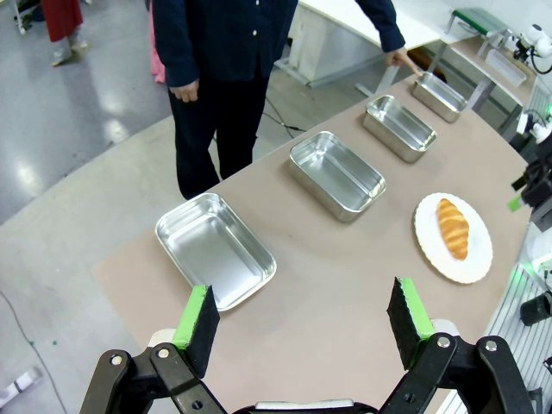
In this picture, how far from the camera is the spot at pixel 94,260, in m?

Roughly 1.345 m.

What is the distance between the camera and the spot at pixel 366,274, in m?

0.546 m or so.

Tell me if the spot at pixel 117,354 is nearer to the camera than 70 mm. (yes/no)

No.

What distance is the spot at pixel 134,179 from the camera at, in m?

1.628 m, roughly.

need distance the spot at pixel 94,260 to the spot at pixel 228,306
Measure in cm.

I'd say 122.5 cm.

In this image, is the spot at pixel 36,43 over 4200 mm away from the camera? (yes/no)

No.

